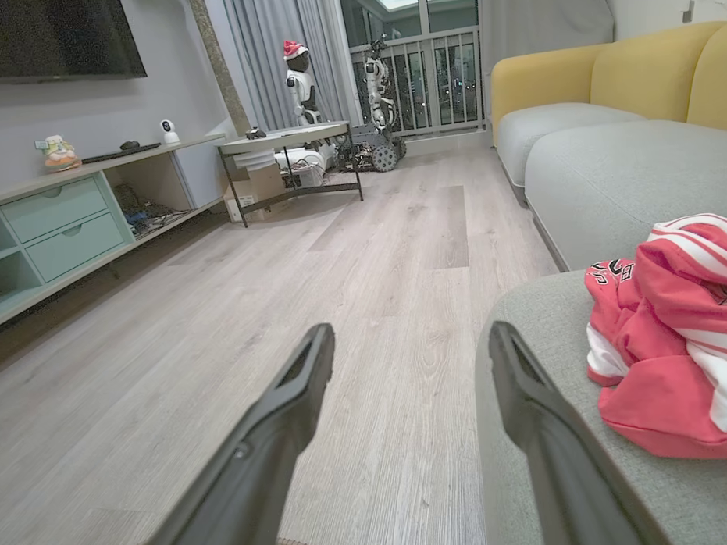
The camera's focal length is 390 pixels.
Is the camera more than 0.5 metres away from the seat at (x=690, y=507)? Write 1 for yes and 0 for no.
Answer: 0
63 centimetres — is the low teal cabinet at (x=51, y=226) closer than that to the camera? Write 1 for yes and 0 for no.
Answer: 0
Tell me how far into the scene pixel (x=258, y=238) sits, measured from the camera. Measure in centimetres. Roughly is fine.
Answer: ~211 centimetres
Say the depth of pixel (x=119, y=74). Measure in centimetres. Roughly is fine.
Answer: ~213 centimetres
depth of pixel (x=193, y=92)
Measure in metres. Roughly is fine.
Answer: ~2.75 metres
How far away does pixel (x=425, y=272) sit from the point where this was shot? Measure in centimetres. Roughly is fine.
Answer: ~137 centimetres
